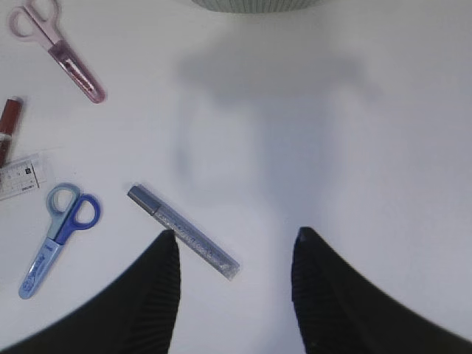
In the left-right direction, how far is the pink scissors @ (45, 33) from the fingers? Relative to the jaws, the side-to-side position of the pink scissors @ (45, 33) is 17.7 centimetres left.
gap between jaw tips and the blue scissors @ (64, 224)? Measured from the fingertips, the blue scissors @ (64, 224) is 29.2 centimetres away.
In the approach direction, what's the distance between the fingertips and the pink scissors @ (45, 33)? The gripper's remaining advance to be level with the pink scissors @ (45, 33) is 28.0 centimetres.
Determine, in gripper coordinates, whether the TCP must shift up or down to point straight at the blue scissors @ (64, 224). To aim directly at the blue scissors @ (64, 224), the end effector must shift, in its own frame, down.
